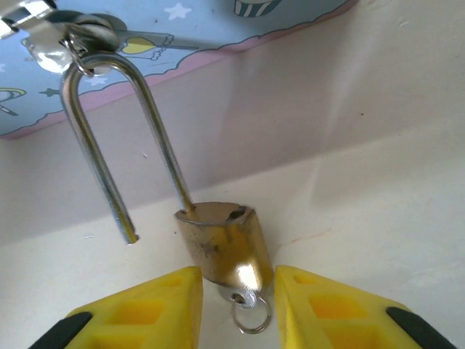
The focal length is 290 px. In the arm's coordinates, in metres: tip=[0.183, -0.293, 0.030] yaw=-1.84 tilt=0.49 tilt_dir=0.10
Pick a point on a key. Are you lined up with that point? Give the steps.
Key: pixel (243, 297)
Where the gripper would land: (237, 280)
Gap right in the picture ≈ 0.000 m
Gap up in the picture ≈ -0.008 m
Picture right, in the arm's axes = (cos(yaw), sin(yaw)) = (cos(-1.84), sin(-1.84)) = (-0.266, -0.964)
Picture up, in the arm's axes = (-sin(yaw), cos(yaw)) = (0.964, -0.266)
Move = gap right × picture right + gap up × picture up = 0.000 × (-0.266, -0.964) + (-0.008) × (0.964, -0.266) = (-0.008, 0.002) m
Goal = tip + move = (0.183, -0.293) + (-0.008, 0.002) = (0.175, -0.291) m
Length of the move = √((-0.008)² + 0.002²) = 0.008 m
Lined up (within 0.02 m)? 0.008 < 0.02, so yes
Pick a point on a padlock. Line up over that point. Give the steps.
Padlock: pixel (226, 248)
Where the gripper would land: (237, 280)
Gap right in the picture ≈ -0.003 m
Gap up in the picture ≈ 0.012 m
Picture right, in the arm's axes = (cos(yaw), sin(yaw)) = (cos(-1.84), sin(-1.84)) = (-0.266, -0.964)
Picture up, in the arm's axes = (-sin(yaw), cos(yaw)) = (0.964, -0.266)
Move = gap right × picture right + gap up × picture up = -0.003 × (-0.266, -0.964) + 0.012 × (0.964, -0.266) = (0.012, 0.000) m
Goal = tip + move = (0.183, -0.293) + (0.012, 0.000) = (0.195, -0.293) m
Length of the move = √(0.012² + 0.000²) = 0.012 m
Already lined up (within 0.02 m)? 0.012 < 0.02, so yes
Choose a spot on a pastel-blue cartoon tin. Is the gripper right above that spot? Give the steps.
Pastel-blue cartoon tin: pixel (182, 30)
Where the gripper would land: (237, 280)
Gap right in the picture ≈ -0.013 m
Gap up in the picture ≈ 0.077 m
Picture right, in the arm's axes = (cos(yaw), sin(yaw)) = (cos(-1.84), sin(-1.84)) = (-0.266, -0.964)
Picture up, in the arm's axes = (-sin(yaw), cos(yaw)) = (0.964, -0.266)
Move = gap right × picture right + gap up × picture up = -0.013 × (-0.266, -0.964) + 0.077 × (0.964, -0.266) = (0.078, -0.008) m
Goal = tip + move = (0.183, -0.293) + (0.078, -0.008) = (0.261, -0.301) m
Length of the move = √(0.078² + (-0.008)²) = 0.078 m
Lined up (within 0.02 m)? 0.078 ≥ 0.02, so no
